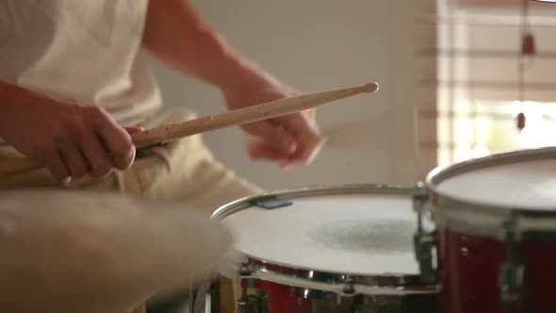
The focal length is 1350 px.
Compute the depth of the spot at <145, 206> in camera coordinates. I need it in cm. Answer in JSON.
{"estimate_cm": 143.6}
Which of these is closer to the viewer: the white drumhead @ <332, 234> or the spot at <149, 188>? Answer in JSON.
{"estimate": "white drumhead @ <332, 234>"}
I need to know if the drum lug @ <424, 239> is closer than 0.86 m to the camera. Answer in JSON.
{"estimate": false}
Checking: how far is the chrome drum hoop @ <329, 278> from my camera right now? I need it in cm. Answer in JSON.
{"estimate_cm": 158.6}
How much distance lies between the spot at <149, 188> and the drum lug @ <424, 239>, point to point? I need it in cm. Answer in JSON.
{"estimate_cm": 66.6}
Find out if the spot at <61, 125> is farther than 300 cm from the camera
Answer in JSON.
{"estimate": false}
